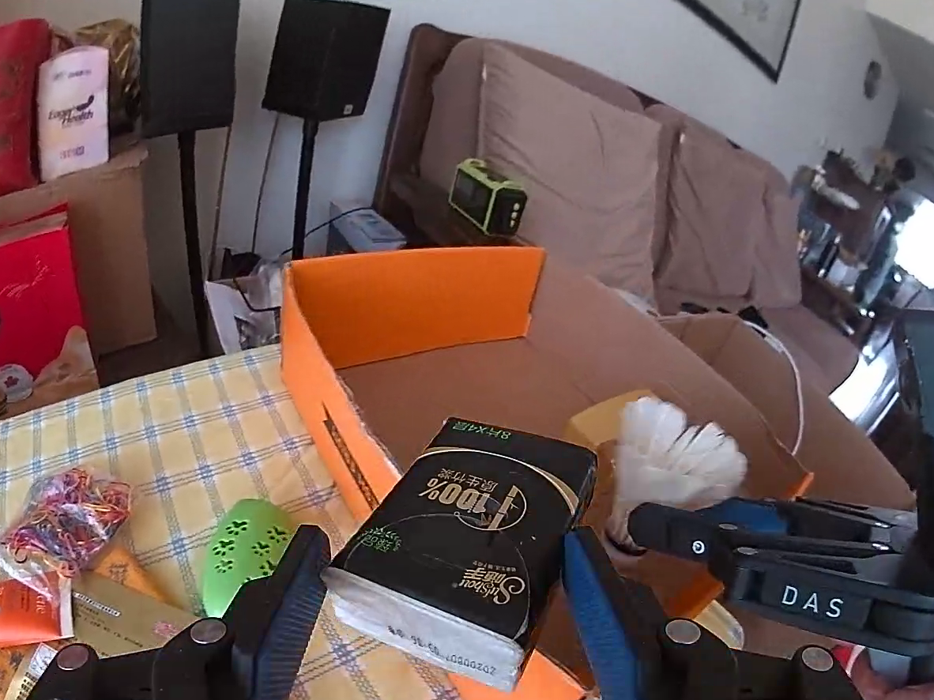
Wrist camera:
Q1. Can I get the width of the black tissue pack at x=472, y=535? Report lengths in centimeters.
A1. About 4.7 cm

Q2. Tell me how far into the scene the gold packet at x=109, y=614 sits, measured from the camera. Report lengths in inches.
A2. About 7.2 in

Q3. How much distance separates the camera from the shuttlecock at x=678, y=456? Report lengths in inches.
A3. About 8.3 in

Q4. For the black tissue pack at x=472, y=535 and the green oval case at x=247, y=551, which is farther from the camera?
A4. The green oval case

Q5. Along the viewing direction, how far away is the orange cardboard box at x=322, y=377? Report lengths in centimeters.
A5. About 24.5 cm

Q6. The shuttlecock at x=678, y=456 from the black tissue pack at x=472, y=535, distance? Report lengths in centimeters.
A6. About 14.2 cm

